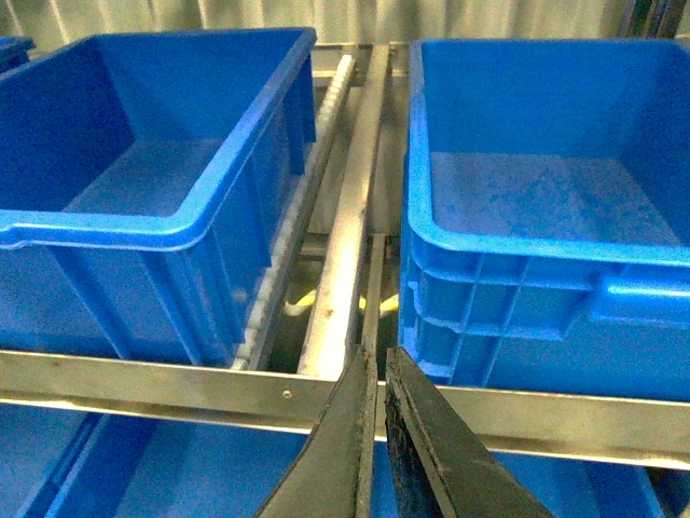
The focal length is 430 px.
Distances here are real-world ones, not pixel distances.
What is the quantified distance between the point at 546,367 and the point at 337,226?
26.8 centimetres

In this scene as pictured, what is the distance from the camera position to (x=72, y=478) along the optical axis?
2.136 feet

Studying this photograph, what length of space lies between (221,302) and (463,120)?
470 millimetres

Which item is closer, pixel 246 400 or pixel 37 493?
pixel 246 400

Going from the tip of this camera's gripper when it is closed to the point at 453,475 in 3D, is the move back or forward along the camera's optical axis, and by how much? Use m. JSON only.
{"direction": "back", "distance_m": 0.038}

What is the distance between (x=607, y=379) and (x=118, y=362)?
386mm

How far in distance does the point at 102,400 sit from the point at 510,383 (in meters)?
0.376

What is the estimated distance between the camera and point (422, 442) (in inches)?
2.75

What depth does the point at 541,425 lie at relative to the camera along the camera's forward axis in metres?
0.342

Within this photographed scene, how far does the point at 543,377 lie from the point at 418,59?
38.4cm

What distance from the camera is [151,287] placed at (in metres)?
0.305

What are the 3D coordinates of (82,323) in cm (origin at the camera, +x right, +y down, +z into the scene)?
(-21.1, 4.8, 34.3)

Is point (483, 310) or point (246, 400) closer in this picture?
point (483, 310)

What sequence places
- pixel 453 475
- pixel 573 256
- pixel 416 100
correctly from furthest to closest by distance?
1. pixel 416 100
2. pixel 573 256
3. pixel 453 475

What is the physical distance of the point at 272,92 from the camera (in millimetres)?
426

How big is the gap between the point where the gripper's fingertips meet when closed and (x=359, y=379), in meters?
0.017

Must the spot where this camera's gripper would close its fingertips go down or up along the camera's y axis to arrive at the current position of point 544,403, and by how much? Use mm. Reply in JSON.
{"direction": "down", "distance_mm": 83}

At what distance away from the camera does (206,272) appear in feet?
1.023

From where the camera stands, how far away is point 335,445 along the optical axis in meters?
0.067

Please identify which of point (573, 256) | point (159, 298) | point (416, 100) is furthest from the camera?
point (416, 100)

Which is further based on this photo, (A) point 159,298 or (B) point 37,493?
(B) point 37,493

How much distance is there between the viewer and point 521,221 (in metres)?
0.540

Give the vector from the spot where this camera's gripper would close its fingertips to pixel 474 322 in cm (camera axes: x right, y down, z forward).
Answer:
(7.9, 1.6, 18.4)

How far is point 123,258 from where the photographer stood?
285mm

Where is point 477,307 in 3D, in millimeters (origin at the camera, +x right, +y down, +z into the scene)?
(85, 28, 274)

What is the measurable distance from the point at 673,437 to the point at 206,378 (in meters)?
0.381

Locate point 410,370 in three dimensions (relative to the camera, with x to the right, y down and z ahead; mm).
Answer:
(13, 22, 87)
